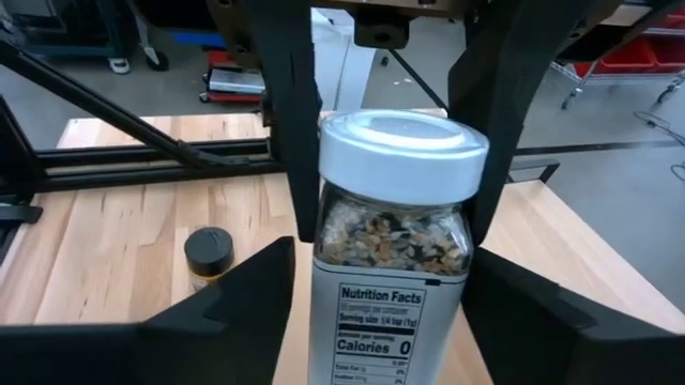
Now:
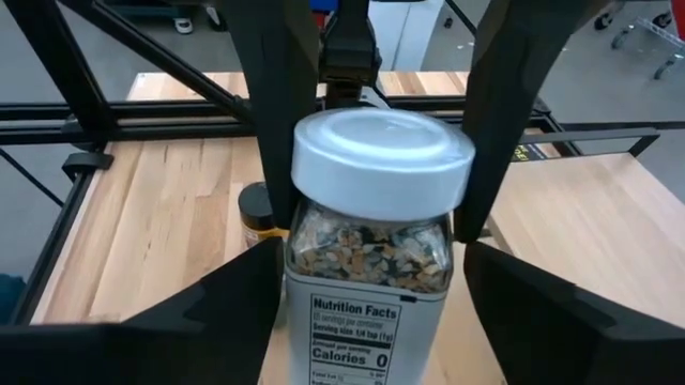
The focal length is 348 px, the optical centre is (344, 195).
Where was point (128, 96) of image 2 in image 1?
[59, 144]
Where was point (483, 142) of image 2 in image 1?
moved
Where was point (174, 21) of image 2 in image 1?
[109, 61]
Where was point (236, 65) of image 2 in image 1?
[179, 108]
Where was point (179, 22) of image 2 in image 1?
[114, 62]
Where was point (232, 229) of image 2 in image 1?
[179, 278]
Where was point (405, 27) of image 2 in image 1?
[344, 65]
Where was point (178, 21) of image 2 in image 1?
[113, 61]
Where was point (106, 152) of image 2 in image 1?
[33, 204]
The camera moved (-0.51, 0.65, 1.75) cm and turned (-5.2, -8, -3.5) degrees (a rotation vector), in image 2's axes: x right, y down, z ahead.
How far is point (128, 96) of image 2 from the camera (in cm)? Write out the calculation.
Same point in image 1: (59, 144)
Lens distortion: small
Corrected for the turn = (59, 144) rotated by (5.2, 8, 3.5) degrees = (132, 103)
Disparity in y = 103 - 96 = 7 px, too small to triangulate
Depth by eye ~ 58.6 cm
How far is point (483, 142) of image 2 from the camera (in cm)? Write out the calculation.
Same point in image 1: it moved, so can't triangulate
Depth by eye ~ 8.5 cm
